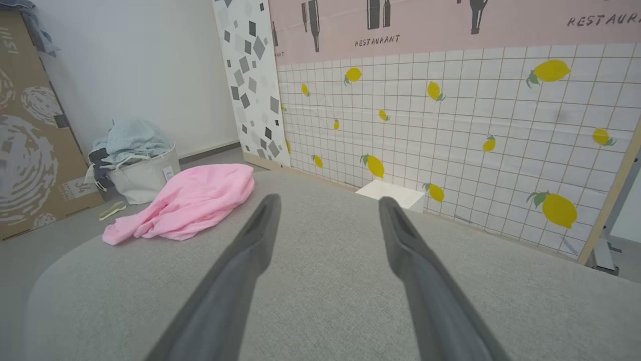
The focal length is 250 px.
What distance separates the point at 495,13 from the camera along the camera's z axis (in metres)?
0.613

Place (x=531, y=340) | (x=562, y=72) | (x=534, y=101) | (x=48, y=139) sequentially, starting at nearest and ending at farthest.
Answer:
(x=531, y=340) → (x=562, y=72) → (x=534, y=101) → (x=48, y=139)

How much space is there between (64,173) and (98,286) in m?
1.555

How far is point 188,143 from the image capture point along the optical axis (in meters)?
1.923

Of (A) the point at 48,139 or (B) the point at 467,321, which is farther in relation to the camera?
(A) the point at 48,139

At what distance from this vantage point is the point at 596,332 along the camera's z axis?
0.210m

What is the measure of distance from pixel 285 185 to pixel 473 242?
37.4 cm

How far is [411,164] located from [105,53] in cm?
190.6

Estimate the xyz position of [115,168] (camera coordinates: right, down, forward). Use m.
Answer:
(-1.089, -0.053, 1.287)

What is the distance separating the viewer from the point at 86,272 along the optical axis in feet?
1.179

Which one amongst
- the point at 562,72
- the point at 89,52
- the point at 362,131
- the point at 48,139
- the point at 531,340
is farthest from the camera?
the point at 89,52

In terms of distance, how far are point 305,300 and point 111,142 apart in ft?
4.897

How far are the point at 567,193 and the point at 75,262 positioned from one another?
1075 millimetres

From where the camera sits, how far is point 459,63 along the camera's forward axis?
2.313 feet

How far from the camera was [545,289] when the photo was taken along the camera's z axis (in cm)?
26.2

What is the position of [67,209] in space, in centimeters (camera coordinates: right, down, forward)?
(-149.6, 18.1, 140.3)

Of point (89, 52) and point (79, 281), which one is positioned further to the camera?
point (89, 52)

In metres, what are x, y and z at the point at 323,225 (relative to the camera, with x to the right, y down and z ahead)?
(0.004, 0.075, 0.396)

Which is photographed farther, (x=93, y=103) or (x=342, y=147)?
(x=93, y=103)

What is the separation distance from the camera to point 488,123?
70.7cm

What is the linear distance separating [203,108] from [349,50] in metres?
1.433

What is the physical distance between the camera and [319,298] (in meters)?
0.270

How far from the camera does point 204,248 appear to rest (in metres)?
0.373
